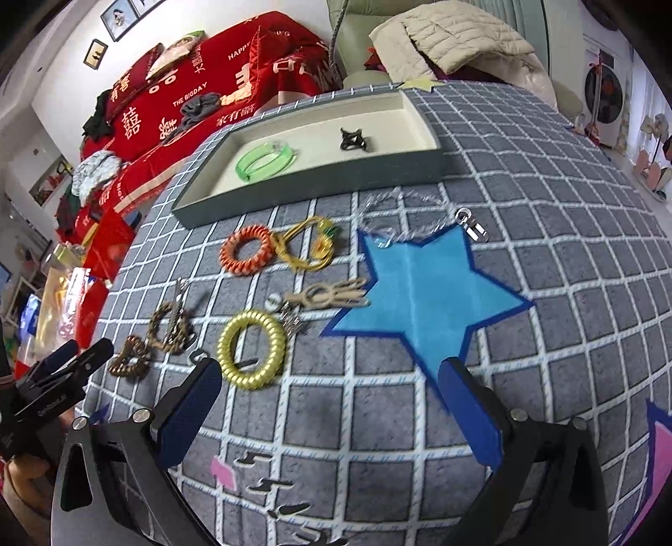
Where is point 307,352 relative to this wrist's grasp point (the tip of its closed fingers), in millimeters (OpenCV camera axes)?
(-14, 4, 27)

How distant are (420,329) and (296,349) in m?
0.08

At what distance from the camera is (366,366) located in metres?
0.14

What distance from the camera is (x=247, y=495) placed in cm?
11.2

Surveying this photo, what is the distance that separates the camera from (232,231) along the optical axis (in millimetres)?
245

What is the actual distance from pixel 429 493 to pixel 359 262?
6.08 inches

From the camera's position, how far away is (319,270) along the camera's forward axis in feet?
0.62

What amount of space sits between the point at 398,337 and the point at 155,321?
0.714 ft

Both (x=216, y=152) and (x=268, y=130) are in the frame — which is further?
(x=268, y=130)

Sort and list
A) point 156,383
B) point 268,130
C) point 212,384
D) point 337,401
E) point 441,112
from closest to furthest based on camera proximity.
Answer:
point 212,384 < point 337,401 < point 156,383 < point 441,112 < point 268,130

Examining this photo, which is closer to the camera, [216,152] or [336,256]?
[336,256]

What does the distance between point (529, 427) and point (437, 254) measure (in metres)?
0.13

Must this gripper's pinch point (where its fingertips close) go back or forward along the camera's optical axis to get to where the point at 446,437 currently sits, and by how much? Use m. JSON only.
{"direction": "back", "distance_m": 0.022}

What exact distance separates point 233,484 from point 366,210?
225 mm

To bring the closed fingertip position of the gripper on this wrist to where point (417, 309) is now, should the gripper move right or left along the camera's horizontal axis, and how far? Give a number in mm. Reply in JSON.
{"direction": "right", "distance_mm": 53}

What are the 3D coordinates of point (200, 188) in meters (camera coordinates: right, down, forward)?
(-0.172, -0.132, 0.300)

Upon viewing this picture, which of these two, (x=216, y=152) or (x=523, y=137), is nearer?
(x=523, y=137)

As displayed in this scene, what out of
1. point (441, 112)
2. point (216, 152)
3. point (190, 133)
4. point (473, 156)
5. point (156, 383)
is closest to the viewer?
point (156, 383)

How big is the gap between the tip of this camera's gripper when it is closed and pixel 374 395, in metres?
0.03

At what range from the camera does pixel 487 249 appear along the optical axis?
15.8cm

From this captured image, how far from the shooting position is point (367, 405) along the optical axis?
0.13m

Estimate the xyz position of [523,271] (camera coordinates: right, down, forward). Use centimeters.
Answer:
(13.4, -1.1, 14.1)

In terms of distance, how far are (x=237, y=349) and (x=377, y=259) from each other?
0.12 metres

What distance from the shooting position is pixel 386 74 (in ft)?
2.00

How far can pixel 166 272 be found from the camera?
0.814 feet

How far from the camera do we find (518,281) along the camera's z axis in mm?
139

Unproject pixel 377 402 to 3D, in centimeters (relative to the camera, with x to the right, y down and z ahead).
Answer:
(2.6, 6.2, 12.9)
